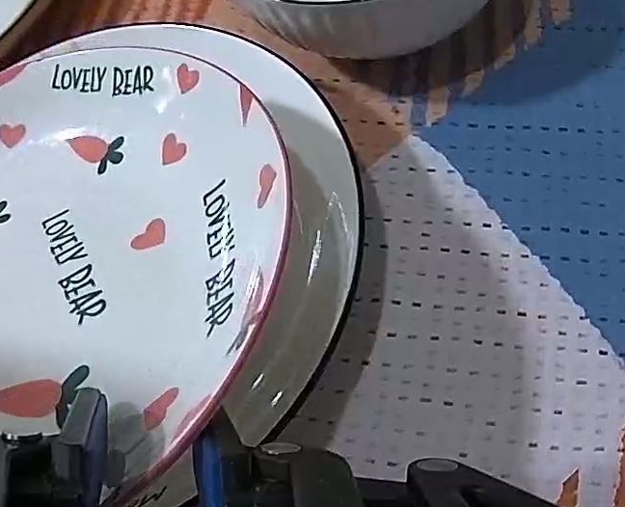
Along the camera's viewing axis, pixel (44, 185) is twenty-two centimetres out.
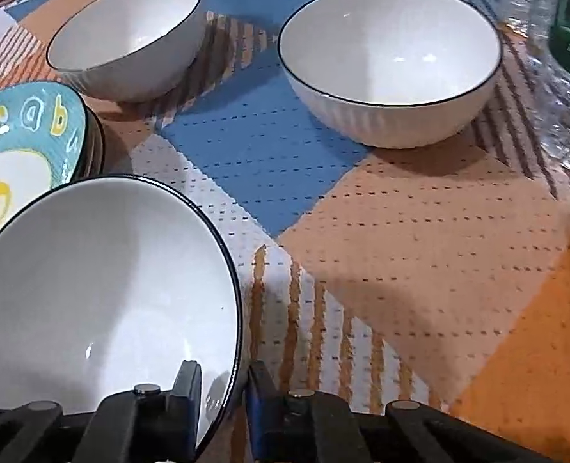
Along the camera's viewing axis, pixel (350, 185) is twenty-six centimetres out.
